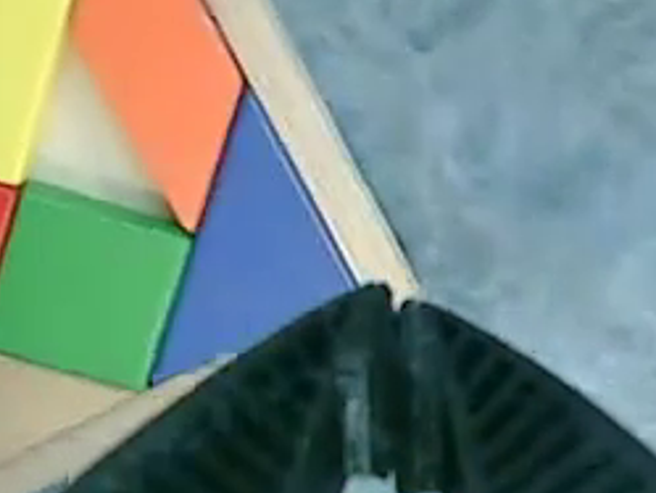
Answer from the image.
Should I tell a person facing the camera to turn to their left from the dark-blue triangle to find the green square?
No.

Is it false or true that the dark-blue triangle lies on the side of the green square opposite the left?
True.

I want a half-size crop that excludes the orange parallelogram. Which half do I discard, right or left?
Left.

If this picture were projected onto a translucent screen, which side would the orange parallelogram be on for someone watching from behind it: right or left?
Right.

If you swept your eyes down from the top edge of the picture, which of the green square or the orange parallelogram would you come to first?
The orange parallelogram.

